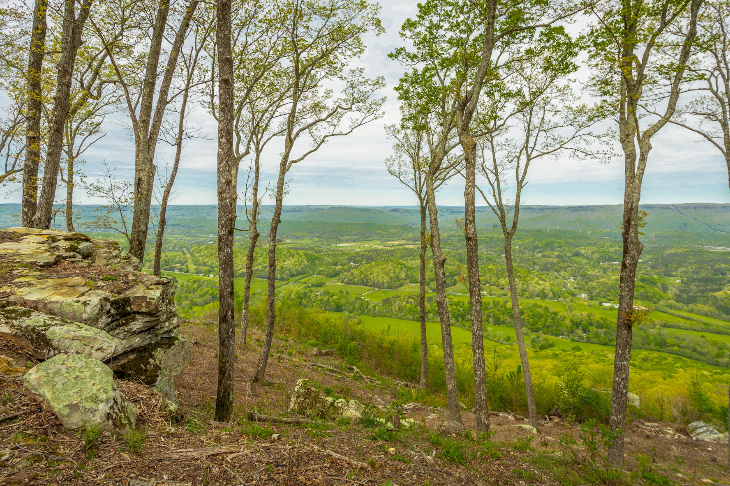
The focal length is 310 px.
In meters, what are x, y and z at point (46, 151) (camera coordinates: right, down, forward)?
(-9.41, -2.70, 8.94)

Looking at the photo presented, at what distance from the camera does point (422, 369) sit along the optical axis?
16.7 meters

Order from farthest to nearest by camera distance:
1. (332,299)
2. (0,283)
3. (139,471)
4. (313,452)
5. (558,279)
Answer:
1. (558,279)
2. (332,299)
3. (0,283)
4. (313,452)
5. (139,471)

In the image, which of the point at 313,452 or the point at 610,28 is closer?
the point at 313,452

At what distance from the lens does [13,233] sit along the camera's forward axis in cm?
818

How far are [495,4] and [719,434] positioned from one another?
19.3m

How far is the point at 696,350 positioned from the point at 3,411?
171ft

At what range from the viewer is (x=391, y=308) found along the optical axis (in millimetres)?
40137

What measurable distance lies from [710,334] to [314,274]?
57208mm

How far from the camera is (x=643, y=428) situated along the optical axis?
14480mm

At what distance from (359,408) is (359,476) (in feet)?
14.5

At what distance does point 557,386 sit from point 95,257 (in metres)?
22.1

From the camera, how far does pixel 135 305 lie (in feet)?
20.2

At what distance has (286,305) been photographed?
26.1m

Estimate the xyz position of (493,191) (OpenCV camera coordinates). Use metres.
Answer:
(5.98, -2.39, 14.12)

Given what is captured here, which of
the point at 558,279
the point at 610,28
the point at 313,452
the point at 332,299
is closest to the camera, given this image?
the point at 313,452

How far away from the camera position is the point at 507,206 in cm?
1404

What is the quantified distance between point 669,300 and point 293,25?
6874 cm

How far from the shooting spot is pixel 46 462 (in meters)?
2.97

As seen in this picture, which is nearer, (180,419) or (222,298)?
(180,419)

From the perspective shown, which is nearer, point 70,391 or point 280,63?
point 70,391

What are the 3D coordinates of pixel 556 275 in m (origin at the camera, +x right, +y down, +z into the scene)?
(39.76, 6.77, 63.56)

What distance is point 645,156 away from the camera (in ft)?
25.1
